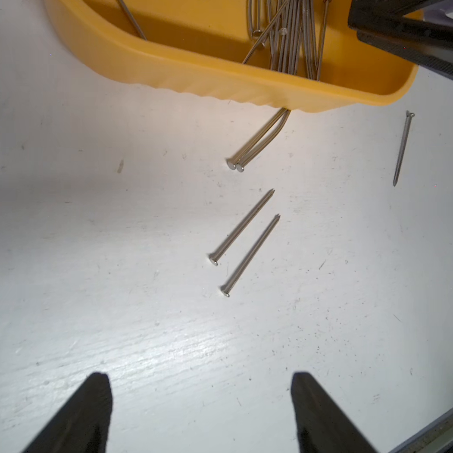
**Question:** how far sideways is the lone nail at [402, 147] from the tool tip
**Answer:** 209 mm to the right

**Question:** After going 110 mm forward, am I still short of the lone nail at [402, 147]?
**Answer:** yes

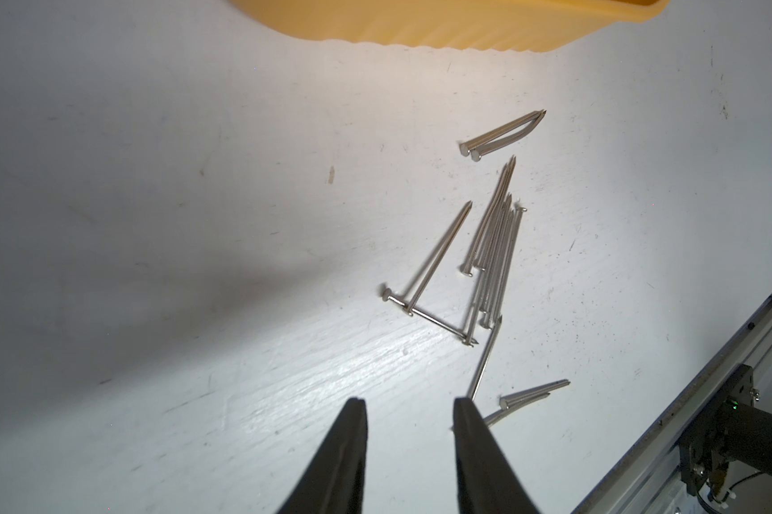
**Question:** how far sideways is the loose nails at [495, 257] from the tool tip
**Answer:** 52 mm to the right

**Question:** After going 200 mm forward, am I still short of the loose nails at [495, 257]?
**Answer:** no

